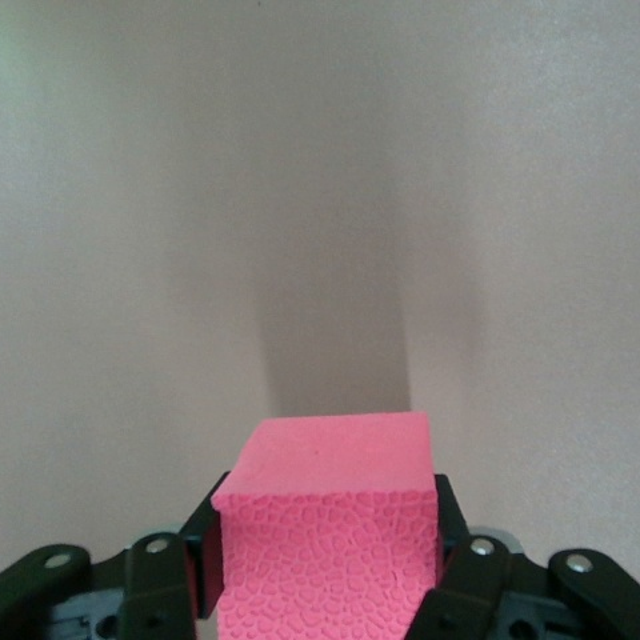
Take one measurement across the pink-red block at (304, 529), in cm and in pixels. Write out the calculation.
Physical size ~ 5.4 cm
Opposite edges: (223, 534), (436, 523)
Apparent size = sqrt((436 - 223)**2 + (534 - 523)**2) = 213 px
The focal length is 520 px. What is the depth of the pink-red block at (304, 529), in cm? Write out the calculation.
Distance = focal length * physical size / apparent size = 520 * 5.4 / 213 = 13.2 cm
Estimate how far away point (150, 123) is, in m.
0.26
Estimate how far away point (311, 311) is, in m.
0.25
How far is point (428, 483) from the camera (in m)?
0.13
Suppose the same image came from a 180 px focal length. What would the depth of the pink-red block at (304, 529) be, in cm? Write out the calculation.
Distance = focal length * physical size / apparent size = 180 * 5.4 / 213 = 4.6 cm
